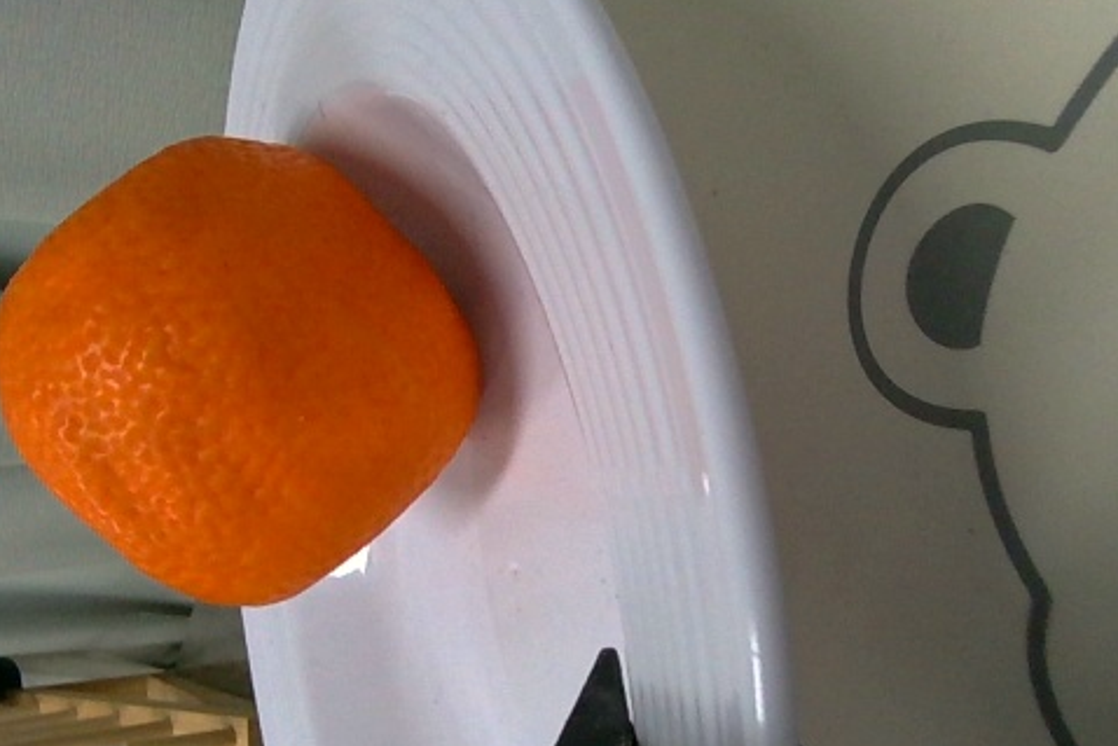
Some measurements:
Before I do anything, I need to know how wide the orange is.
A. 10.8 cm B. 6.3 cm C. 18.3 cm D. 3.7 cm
B. 6.3 cm
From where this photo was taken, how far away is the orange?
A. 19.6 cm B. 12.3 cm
B. 12.3 cm
